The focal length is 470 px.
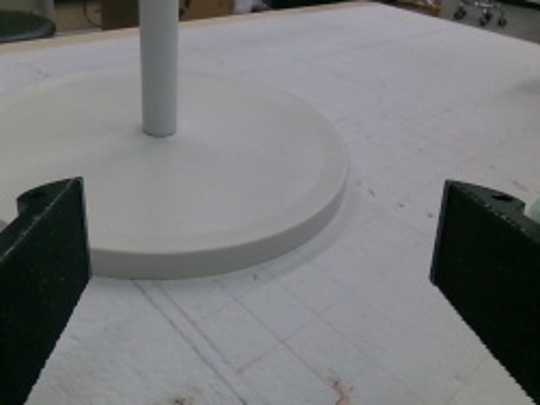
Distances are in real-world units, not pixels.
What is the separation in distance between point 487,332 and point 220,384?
0.084 m

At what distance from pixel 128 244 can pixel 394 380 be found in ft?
0.342

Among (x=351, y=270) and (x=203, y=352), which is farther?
(x=351, y=270)

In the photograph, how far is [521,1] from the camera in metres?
4.354

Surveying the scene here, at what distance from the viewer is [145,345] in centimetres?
15.2

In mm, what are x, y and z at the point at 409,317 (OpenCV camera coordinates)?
(51, 43, 183)

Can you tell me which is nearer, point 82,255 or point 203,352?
point 82,255

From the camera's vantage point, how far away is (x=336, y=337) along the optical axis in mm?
169

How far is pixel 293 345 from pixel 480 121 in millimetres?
271

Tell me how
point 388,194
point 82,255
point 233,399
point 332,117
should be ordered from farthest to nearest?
point 332,117 > point 388,194 > point 233,399 > point 82,255

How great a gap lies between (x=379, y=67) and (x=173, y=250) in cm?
33.7

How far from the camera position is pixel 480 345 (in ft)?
0.584

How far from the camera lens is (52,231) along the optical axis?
8.4 centimetres

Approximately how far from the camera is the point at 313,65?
427 millimetres

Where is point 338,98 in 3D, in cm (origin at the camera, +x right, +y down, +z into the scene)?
(5.2, -8.1, 36.9)

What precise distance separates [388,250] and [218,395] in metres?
0.106

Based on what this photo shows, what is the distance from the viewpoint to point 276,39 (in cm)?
48.8

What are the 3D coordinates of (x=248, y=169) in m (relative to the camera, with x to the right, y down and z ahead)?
(-0.011, -0.017, 0.236)

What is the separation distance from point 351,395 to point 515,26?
4.476 m

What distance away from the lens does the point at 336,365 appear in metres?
0.160

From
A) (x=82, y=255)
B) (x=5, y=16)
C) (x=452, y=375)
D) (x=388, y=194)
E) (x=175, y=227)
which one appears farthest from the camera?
(x=5, y=16)

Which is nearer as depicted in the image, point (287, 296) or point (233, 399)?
point (233, 399)

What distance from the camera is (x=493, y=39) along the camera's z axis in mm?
612
